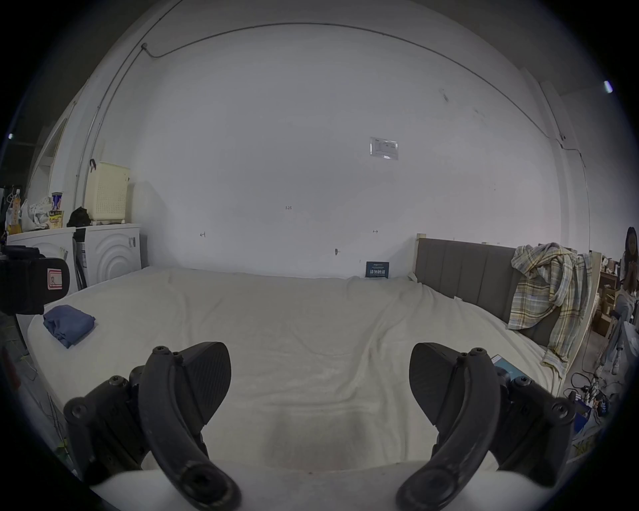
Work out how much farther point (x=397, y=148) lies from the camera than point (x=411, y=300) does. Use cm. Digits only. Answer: 43.3
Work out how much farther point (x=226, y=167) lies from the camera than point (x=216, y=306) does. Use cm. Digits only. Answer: 53.9
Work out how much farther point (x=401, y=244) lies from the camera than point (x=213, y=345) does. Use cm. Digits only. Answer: 123.0
